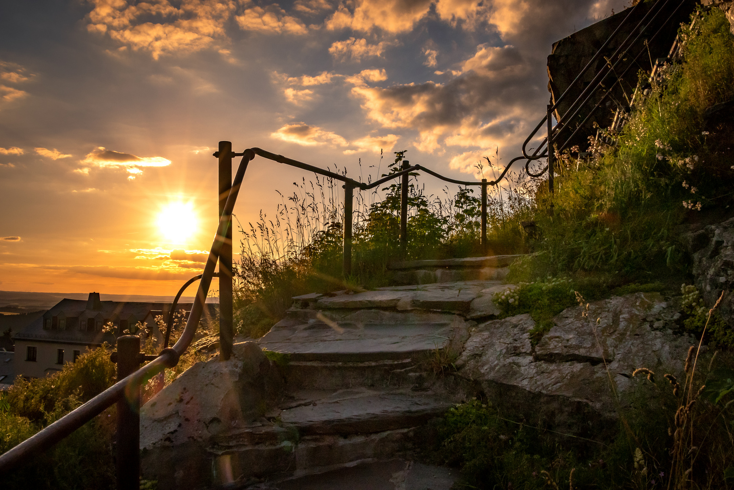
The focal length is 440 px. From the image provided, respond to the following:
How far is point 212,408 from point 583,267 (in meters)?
3.25

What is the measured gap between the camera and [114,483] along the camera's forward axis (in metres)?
2.47

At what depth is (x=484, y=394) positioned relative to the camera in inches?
116

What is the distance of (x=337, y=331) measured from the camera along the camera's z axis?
14.1ft

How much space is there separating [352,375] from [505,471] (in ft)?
4.67

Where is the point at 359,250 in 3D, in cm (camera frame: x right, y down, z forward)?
(-11, 7, 615)

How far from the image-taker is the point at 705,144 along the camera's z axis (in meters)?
3.59

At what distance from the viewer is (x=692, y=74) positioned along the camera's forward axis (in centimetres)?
399

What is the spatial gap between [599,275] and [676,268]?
54cm

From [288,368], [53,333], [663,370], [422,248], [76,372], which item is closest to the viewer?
[663,370]

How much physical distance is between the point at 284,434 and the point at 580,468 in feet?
5.34

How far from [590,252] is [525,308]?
859 millimetres

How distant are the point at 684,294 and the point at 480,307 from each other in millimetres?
1529

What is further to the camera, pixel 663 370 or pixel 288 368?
pixel 288 368

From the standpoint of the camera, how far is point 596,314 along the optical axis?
3.18 meters

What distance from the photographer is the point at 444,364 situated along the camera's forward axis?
3.24 m

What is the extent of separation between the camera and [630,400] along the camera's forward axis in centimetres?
237

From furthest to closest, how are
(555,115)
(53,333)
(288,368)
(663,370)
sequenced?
(53,333), (555,115), (288,368), (663,370)

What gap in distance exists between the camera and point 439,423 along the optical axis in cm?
279

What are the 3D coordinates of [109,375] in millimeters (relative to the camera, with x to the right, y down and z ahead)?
(-2727, 1379, 4672)

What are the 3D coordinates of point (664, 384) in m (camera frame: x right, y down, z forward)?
(1.55, 0.73, 2.30)

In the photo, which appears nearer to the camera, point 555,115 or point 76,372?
point 76,372
